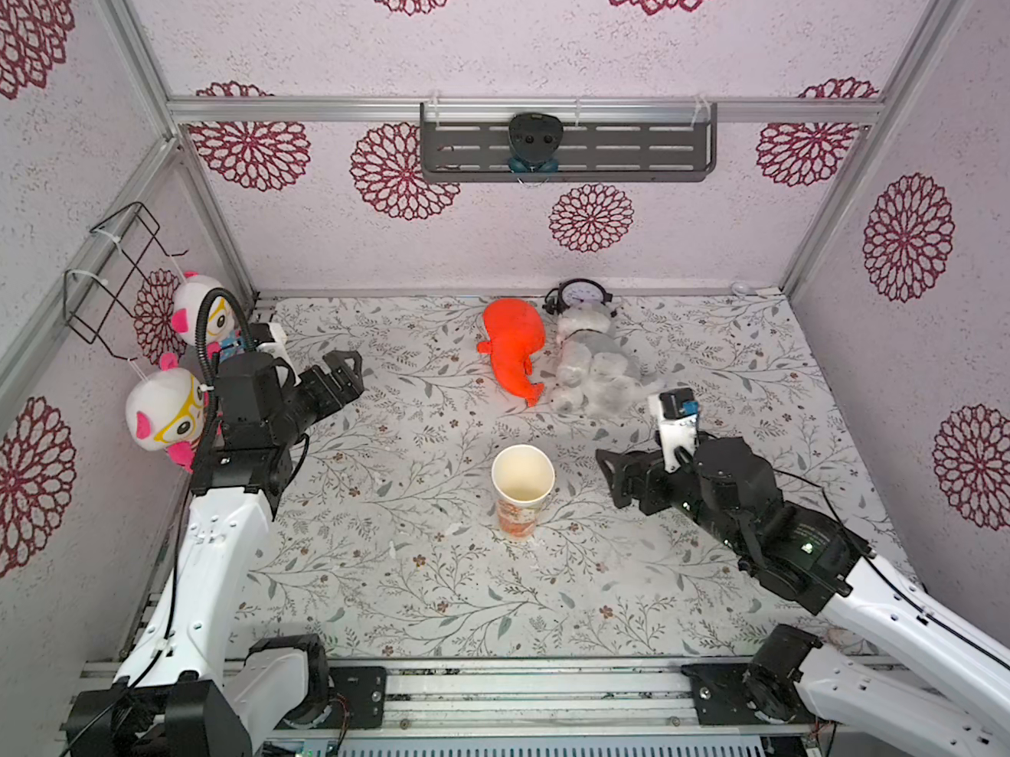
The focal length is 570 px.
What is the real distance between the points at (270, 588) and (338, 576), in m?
0.099
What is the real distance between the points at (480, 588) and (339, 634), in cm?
20.9
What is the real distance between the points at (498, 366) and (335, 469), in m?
0.340
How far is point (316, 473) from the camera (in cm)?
97.0
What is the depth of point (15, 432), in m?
0.671
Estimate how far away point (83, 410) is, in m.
0.786
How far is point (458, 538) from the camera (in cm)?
89.8
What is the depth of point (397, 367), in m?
1.116
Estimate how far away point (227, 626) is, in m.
0.462
